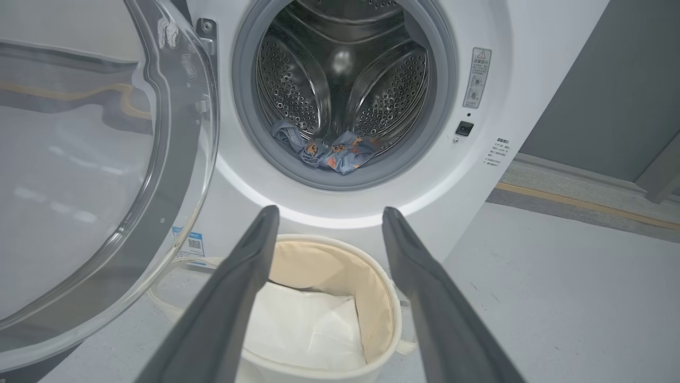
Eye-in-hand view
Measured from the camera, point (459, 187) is 47.0 cm away.
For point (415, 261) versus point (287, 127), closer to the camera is point (415, 261).
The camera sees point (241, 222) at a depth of 53.9 cm.
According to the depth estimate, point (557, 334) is 71.7 cm from the camera.
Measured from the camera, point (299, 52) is 68.9 cm away.
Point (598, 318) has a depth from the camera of 78.7 cm.
